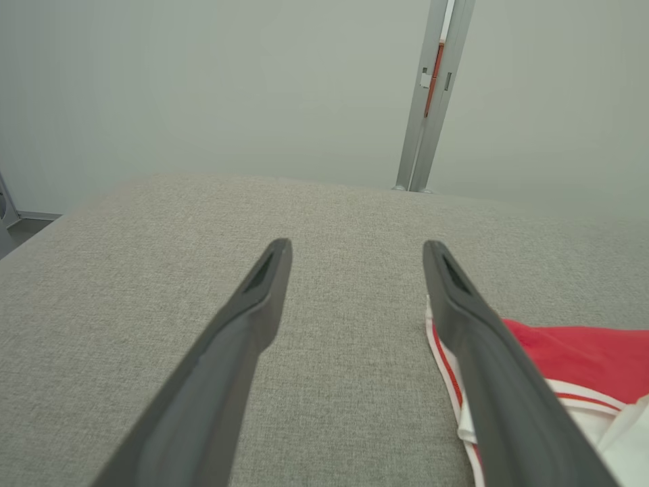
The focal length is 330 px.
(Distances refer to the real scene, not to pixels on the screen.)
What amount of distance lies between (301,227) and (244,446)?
0.693 ft

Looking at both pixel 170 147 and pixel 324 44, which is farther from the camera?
pixel 170 147

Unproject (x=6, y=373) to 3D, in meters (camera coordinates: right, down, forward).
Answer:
(-0.197, 0.081, 0.209)

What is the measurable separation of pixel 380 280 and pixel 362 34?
0.552 metres

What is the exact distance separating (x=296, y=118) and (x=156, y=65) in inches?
11.84

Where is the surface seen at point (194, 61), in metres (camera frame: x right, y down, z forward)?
(-0.264, -0.370, 0.668)

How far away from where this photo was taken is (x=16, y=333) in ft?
0.766

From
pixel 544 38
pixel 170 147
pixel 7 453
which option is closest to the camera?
pixel 7 453

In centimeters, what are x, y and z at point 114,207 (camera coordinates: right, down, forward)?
(-23.7, -4.0, 38.4)

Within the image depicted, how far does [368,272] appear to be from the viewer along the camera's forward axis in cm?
29.6

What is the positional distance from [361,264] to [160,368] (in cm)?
17.5

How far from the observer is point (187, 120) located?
735 millimetres

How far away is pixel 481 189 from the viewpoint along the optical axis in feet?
2.555

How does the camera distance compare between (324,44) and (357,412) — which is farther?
(324,44)

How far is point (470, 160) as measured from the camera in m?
0.742

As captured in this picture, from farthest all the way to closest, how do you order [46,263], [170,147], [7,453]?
[170,147]
[46,263]
[7,453]

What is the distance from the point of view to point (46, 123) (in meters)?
0.754

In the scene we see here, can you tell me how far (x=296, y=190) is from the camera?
1.448ft

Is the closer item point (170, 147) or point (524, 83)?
point (524, 83)

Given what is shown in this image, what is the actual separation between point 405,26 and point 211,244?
573 millimetres

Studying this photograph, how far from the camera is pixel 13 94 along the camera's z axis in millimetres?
721

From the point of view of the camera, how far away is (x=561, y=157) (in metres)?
0.718

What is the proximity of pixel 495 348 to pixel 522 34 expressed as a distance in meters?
0.762
